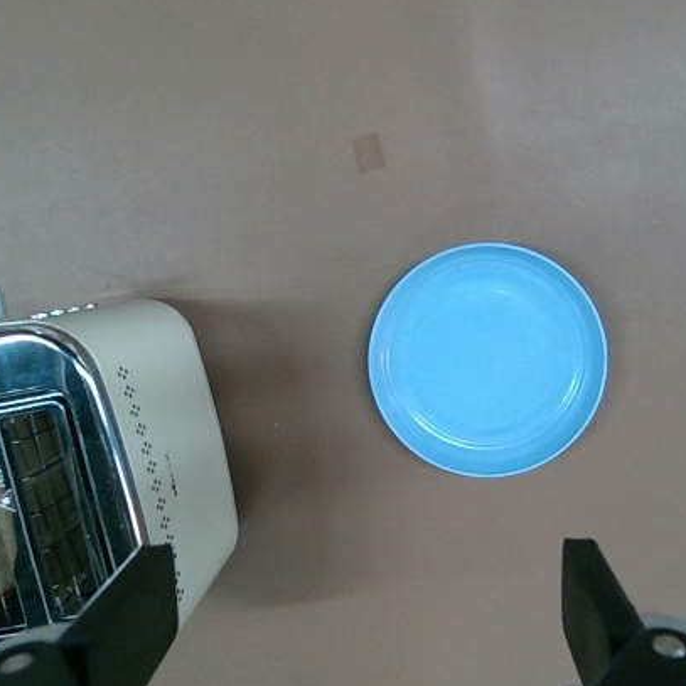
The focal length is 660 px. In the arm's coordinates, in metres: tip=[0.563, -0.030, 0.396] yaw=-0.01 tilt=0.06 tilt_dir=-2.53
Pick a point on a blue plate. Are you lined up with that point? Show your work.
Blue plate: at (486, 348)
Spot straight below the gripper: (424, 325)
Gap right in the image ≈ 0.052 m
Gap up in the image ≈ -0.020 m
Image right, in the arm's axes = (cos(yaw), sin(yaw)) = (cos(-0.01), sin(-0.01)) = (1.000, -0.010)
Image up, in the arm's axes = (-sin(yaw), cos(yaw)) = (0.010, 1.000)
Move = gap right × image right + gap up × image up = 0.052 × (1.000, -0.010) + (-0.020) × (0.010, 1.000) = (0.052, -0.021) m
New position = tip + move = (0.563, -0.030) + (0.052, -0.021) = (0.615, -0.051) m
Length of the move = √(0.052² + (-0.021)²) = 0.056 m
Lined up (within 0.02 m)? 0.056 ≥ 0.02, so no
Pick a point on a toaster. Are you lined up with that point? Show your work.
Toaster: at (85, 401)
Spot straight below the gripper: (424, 325)
Gap right in the image ≈ -0.201 m
Gap up in the image ≈ -0.018 m
Image right, in the arm's axes = (cos(yaw), sin(yaw)) = (cos(-0.01), sin(-0.01)) = (1.000, -0.010)
Image up, in the arm's axes = (-sin(yaw), cos(yaw)) = (0.010, 1.000)
Move = gap right × image right + gap up × image up = -0.201 × (1.000, -0.010) + (-0.018) × (0.010, 1.000) = (-0.201, -0.016) m
New position = tip + move = (0.563, -0.030) + (-0.201, -0.016) = (0.362, -0.046) m
Length of the move = √((-0.201)² + (-0.016)²) = 0.202 m
Lined up (within 0.02 m)? 0.202 ≥ 0.02, so no
